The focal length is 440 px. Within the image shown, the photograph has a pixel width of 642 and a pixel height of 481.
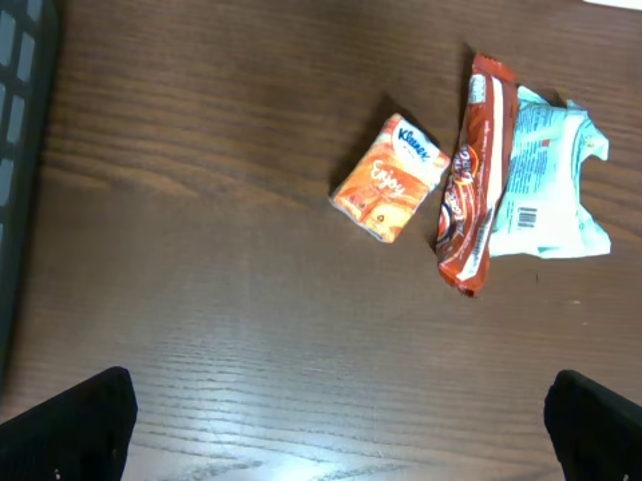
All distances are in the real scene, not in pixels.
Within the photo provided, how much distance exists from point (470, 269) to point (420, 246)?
0.134ft

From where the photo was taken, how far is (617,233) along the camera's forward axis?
330 mm

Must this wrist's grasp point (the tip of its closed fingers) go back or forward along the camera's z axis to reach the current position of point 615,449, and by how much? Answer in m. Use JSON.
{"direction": "back", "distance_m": 0.025}

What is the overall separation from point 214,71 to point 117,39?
0.07 meters

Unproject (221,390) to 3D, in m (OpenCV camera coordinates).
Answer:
(-0.069, 0.105, 0.304)

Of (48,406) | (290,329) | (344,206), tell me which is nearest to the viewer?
(48,406)

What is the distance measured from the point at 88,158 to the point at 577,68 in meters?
0.37

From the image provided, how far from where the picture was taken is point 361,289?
0.31 metres

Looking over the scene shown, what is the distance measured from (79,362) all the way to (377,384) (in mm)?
206

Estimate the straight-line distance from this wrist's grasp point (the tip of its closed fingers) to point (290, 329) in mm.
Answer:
217

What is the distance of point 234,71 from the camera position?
31.0 centimetres

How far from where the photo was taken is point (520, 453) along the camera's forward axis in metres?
0.32

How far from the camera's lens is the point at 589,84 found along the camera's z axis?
0.33 metres

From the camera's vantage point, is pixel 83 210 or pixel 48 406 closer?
pixel 48 406

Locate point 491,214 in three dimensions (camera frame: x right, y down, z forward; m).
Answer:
(0.119, -0.018, 0.297)

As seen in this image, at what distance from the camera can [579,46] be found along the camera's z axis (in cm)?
33.2

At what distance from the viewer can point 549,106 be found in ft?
0.99

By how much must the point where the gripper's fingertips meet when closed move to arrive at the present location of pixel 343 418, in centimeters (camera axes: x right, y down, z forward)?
(1.3, 9.4, 21.5)

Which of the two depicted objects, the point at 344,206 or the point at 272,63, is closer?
the point at 344,206

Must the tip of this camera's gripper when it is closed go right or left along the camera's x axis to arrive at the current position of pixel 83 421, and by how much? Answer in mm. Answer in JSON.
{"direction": "left", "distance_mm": 48}

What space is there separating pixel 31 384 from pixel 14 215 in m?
0.12

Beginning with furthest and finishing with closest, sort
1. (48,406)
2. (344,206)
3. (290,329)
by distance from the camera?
(290,329) → (344,206) → (48,406)

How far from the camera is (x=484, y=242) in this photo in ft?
0.97

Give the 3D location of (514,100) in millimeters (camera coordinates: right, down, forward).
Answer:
(136, -98, 298)

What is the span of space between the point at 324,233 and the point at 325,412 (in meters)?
0.13

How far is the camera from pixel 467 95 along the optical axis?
32.4 centimetres
